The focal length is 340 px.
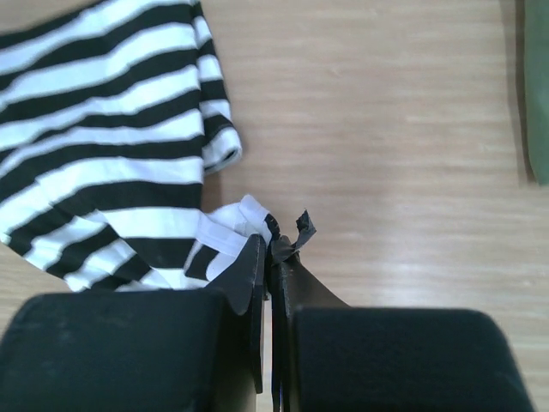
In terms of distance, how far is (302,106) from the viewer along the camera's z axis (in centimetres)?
26.6

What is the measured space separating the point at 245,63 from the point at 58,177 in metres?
0.165

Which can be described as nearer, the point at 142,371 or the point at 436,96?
the point at 142,371

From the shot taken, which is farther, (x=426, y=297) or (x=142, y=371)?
(x=426, y=297)

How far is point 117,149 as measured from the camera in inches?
9.42

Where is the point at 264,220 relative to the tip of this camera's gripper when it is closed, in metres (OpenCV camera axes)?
(-0.002, -0.011, 0.008)

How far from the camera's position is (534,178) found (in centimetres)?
24.1

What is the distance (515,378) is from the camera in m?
0.030

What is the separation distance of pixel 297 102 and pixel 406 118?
85mm

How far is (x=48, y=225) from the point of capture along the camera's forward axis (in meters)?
0.250

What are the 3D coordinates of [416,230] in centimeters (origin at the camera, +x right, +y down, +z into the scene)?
(10.4, 1.8, 24.8)

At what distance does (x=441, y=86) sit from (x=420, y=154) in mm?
55

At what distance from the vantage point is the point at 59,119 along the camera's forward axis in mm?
265

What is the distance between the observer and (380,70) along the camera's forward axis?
262mm

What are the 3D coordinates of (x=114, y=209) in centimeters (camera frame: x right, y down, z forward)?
(-10.9, 0.3, 22.5)

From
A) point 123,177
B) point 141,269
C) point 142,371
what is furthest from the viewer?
point 141,269

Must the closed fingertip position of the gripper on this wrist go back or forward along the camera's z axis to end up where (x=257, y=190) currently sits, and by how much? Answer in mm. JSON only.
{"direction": "forward", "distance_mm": 114}

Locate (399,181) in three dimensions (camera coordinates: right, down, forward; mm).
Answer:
(93, -18, 252)

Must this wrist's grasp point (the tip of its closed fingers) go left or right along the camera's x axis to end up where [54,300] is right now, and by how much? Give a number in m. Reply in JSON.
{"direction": "left", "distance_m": 0.020}

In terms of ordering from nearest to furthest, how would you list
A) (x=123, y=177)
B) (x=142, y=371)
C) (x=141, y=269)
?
(x=142, y=371) → (x=123, y=177) → (x=141, y=269)

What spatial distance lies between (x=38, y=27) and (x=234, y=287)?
0.333 meters

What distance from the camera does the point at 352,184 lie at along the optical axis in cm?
25.6

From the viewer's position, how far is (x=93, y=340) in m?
0.032

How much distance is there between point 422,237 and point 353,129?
0.316 ft

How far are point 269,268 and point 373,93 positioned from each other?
0.653 ft

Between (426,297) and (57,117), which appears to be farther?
(57,117)

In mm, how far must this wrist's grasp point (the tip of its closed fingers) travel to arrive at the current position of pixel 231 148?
119
